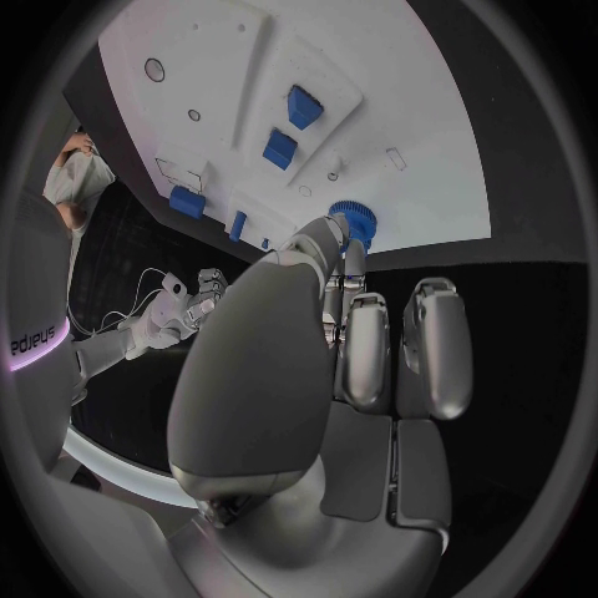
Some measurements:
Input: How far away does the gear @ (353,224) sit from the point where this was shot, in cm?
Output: 16.6 centimeters or so.
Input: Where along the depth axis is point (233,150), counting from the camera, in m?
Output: Close to 0.136 meters.
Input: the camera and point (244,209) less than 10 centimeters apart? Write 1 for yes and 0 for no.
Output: 0
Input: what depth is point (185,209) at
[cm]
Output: About 22.4 centimeters from the camera.
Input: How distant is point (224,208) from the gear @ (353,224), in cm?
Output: It's about 22.0 centimeters.
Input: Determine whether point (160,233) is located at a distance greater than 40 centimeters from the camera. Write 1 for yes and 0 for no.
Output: 1
